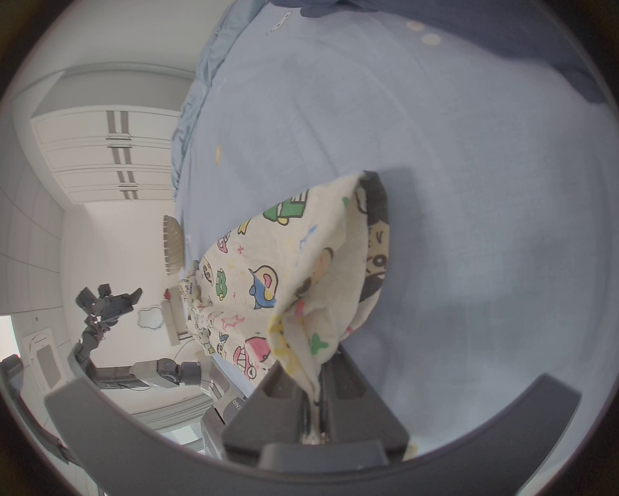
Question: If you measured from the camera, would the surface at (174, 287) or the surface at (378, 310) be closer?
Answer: surface at (378, 310)

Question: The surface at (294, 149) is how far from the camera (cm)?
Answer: 10.5

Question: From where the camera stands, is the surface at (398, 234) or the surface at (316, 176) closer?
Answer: surface at (398, 234)

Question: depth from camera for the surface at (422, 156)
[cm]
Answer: 5.4

